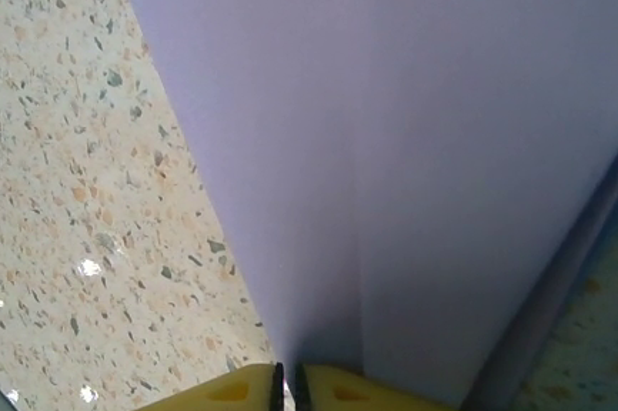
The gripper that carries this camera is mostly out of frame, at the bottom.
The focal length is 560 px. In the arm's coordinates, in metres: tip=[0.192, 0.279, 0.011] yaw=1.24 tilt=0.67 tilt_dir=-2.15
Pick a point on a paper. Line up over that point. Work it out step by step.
Paper: at (414, 39)
Where the gripper would land: (307, 377)
Gap right in the picture ≈ 0.019 m
Gap up in the picture ≈ 0.058 m
Picture right, in the arm's axes = (cos(yaw), sin(yaw)) = (cos(1.24), sin(1.24)) = (0.325, 0.946)
Picture up, in the arm's axes = (-sin(yaw), cos(yaw)) = (-0.946, 0.325)
Move = gap right × picture right + gap up × picture up = 0.019 × (0.325, 0.946) + 0.058 × (-0.946, 0.325) = (-0.049, 0.037) m
New position = tip + move = (0.192, 0.279) + (-0.049, 0.037) = (0.143, 0.316) m
Distance to move = √((-0.049)² + 0.037²) = 0.061 m
Lined up before moving (within 0.02 m)? 0.061 ≥ 0.02, so no
